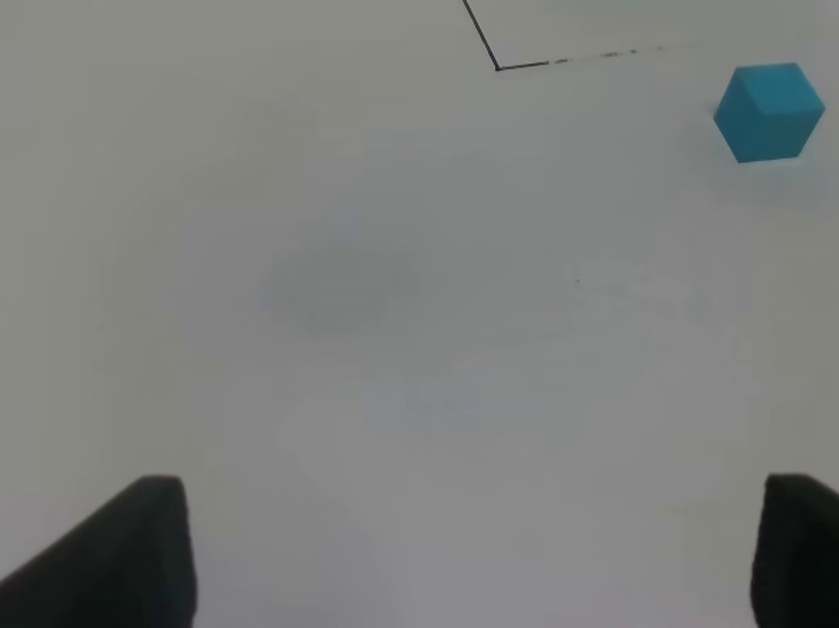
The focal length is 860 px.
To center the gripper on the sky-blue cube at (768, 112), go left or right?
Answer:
right
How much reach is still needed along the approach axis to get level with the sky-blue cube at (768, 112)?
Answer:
38.3 centimeters
